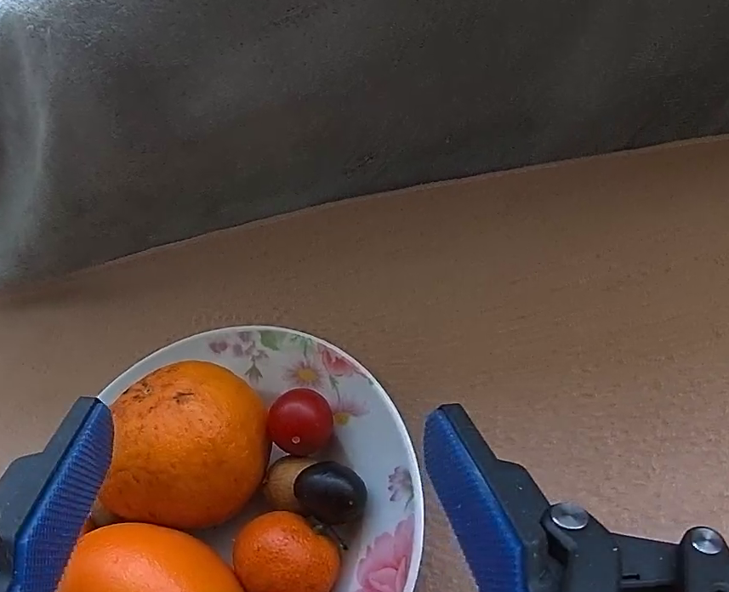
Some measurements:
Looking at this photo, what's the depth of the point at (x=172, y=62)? roughly 20.6 cm
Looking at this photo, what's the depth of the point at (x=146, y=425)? roughly 16.7 cm
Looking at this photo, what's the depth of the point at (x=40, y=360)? roughly 31.0 cm
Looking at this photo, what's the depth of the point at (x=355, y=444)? roughly 18.9 cm
